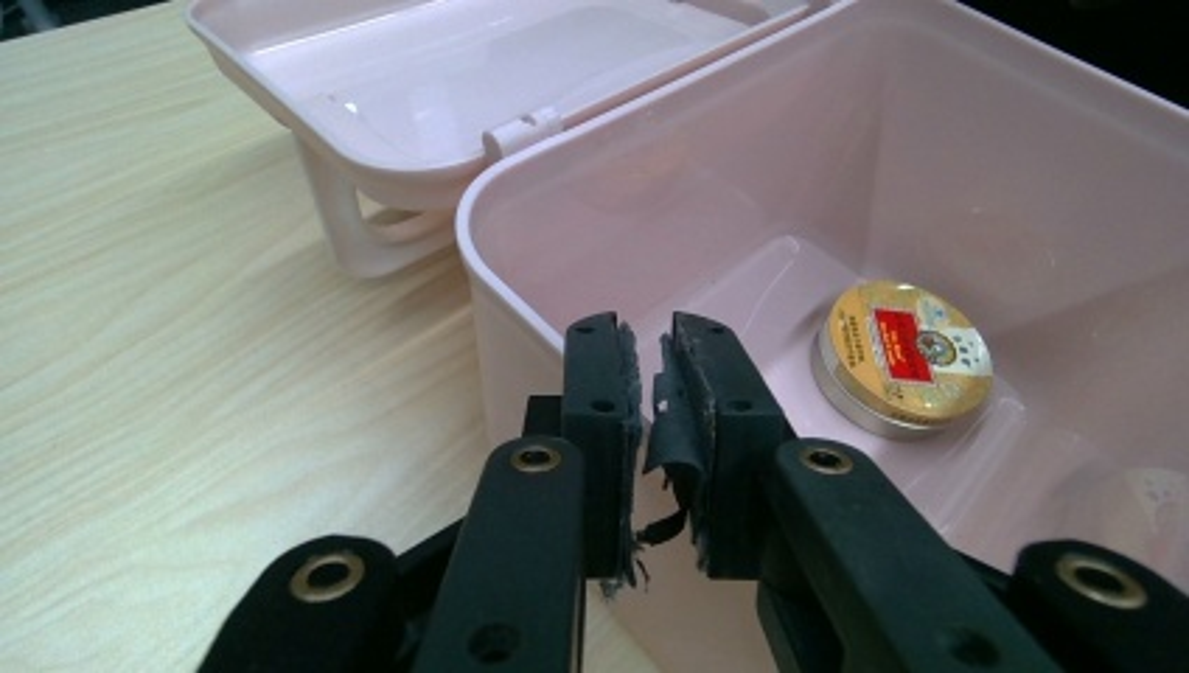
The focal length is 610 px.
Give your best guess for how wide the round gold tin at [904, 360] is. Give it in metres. 0.068m
